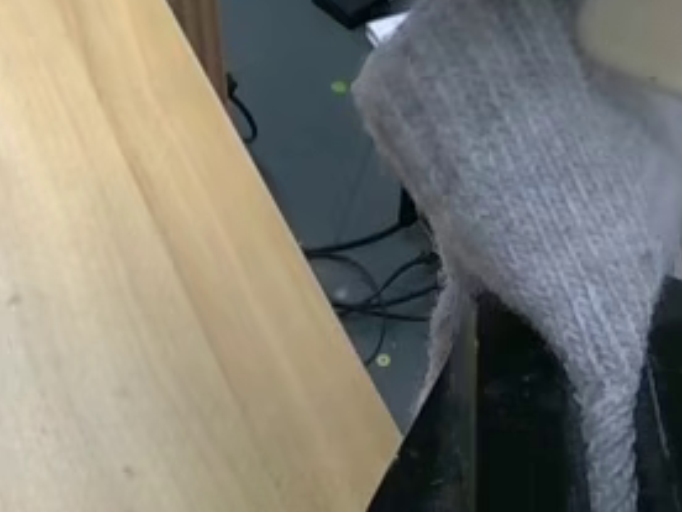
- camera to the point at (13, 364) distance pls
- ~26.4 cm
- camera to the grey sock at (552, 184) distance pls
- ~7.1 cm
- camera to the point at (127, 228) distance pls
- ~28.9 cm
- camera to the point at (147, 280) distance pls
- ~27.9 cm
- camera to the point at (107, 33) distance pls
- ~33.9 cm
